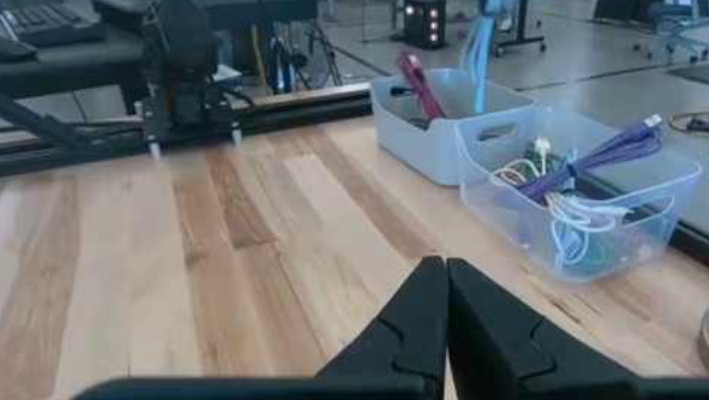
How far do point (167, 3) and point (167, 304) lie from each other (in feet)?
1.269

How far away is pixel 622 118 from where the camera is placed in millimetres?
3280

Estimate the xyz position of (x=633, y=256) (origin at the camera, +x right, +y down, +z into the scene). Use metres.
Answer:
(0.234, 0.047, 0.394)

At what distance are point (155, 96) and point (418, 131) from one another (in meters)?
0.369

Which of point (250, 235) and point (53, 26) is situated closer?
point (250, 235)

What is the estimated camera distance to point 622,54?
464.2 cm

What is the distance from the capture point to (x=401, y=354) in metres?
0.065

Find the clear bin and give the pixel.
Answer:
[583,185]

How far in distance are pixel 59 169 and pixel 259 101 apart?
29.6cm

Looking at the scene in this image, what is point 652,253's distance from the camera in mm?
407

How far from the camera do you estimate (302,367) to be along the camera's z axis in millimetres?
333

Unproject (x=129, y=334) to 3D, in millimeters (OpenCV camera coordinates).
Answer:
(-161, 97, 374)

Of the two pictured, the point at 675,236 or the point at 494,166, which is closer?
the point at 675,236

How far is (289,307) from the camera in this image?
388mm

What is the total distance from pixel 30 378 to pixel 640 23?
6.125m

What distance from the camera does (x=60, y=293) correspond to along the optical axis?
0.423 meters

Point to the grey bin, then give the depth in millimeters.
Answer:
(442, 124), 506 millimeters

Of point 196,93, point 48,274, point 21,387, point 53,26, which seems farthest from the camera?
point 53,26

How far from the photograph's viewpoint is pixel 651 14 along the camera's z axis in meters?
4.888
